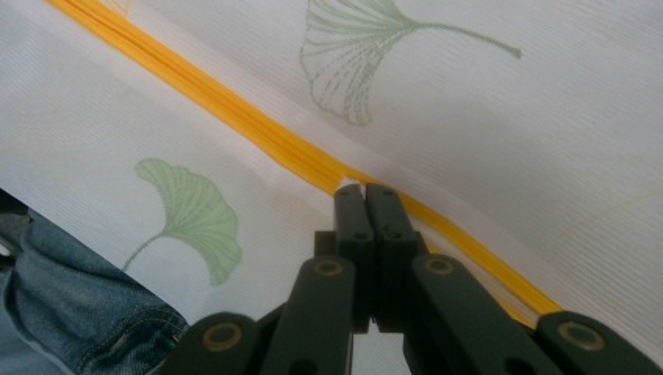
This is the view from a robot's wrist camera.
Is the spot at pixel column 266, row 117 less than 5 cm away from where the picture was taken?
no

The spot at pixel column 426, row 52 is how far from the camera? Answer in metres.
0.101 m

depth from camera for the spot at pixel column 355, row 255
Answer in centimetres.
7.5 cm

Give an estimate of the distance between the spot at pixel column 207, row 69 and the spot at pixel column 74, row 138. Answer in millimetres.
68 mm

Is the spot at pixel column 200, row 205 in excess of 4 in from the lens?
yes

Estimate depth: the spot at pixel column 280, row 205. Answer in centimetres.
12.2 cm

